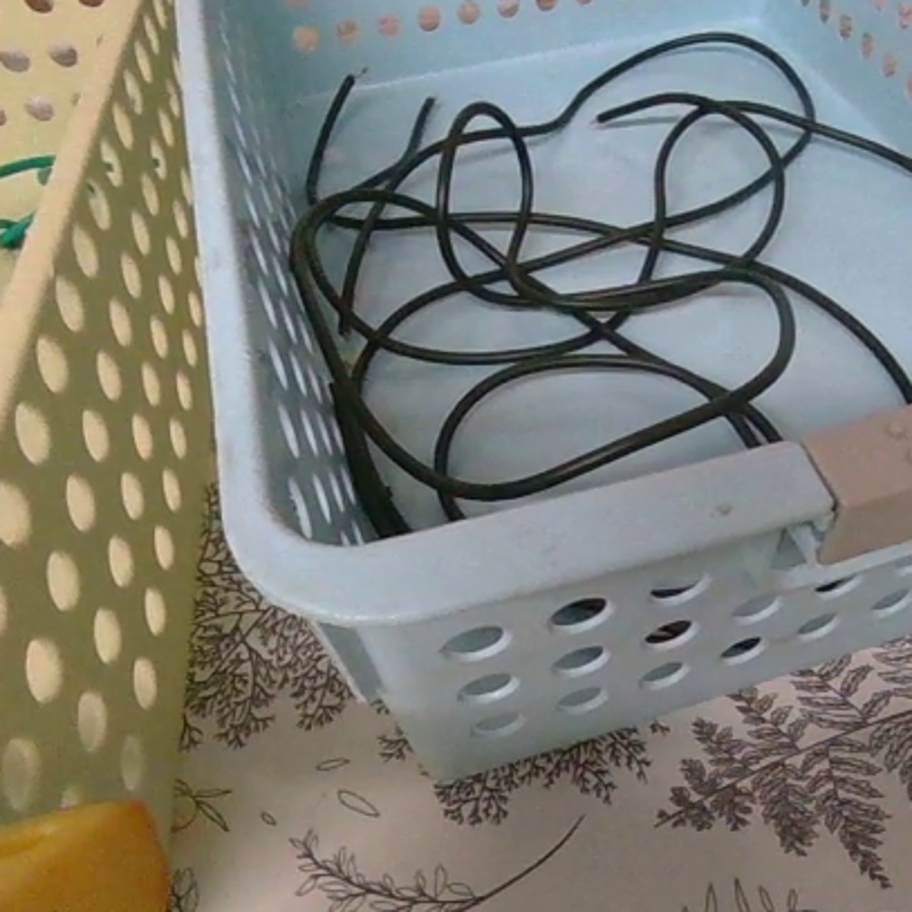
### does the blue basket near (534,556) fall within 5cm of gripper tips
Yep

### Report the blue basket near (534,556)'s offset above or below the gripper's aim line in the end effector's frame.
Up by 2.7cm

